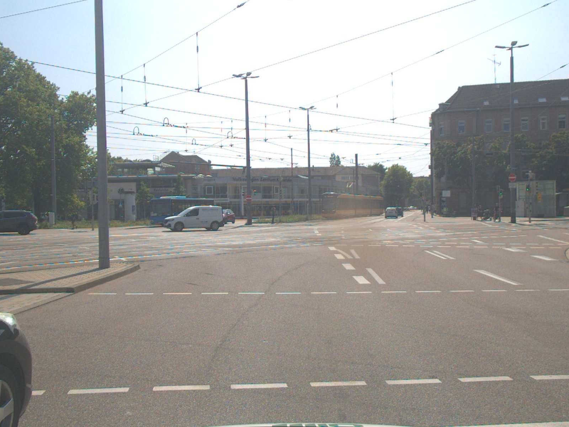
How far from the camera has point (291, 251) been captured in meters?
20.3

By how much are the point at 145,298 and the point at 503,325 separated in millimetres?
5894

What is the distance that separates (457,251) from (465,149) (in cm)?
6157

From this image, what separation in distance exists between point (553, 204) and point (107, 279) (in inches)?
2647

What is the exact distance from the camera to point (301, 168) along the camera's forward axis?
6739 cm

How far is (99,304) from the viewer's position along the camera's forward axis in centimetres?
943

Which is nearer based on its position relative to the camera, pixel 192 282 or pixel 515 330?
pixel 515 330

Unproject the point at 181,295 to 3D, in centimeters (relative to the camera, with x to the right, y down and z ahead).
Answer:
(-188, 143, 1051)

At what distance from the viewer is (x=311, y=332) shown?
7.19 metres

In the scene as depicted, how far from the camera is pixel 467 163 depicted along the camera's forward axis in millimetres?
78857

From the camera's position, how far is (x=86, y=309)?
29.5 ft

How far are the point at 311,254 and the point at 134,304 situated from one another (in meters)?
10.5

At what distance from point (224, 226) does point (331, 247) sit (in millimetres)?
22550

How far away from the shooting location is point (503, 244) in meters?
23.8

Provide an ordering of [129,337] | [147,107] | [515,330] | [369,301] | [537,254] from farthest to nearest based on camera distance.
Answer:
[147,107] → [537,254] → [369,301] → [515,330] → [129,337]

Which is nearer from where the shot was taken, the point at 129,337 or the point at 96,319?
the point at 129,337

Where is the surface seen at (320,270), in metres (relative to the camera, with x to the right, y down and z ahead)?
(0.94, 1.43, 15.14)

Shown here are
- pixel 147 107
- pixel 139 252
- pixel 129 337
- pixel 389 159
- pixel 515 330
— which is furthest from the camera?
pixel 389 159

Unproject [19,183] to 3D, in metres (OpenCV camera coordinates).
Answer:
(-29.53, -3.15, 64.13)

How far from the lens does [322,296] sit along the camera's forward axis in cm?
1038

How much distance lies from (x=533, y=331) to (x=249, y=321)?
3745 millimetres

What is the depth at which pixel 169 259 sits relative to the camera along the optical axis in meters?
17.9
